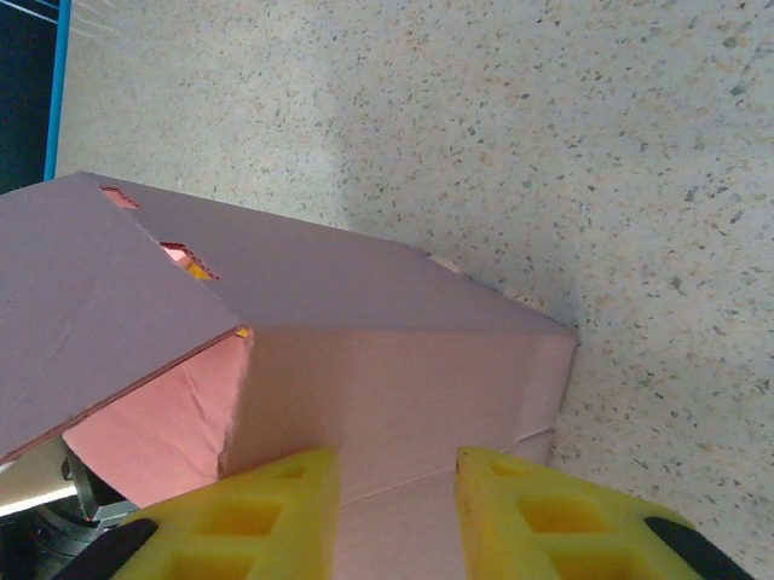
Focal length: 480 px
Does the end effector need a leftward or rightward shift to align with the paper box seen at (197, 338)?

left

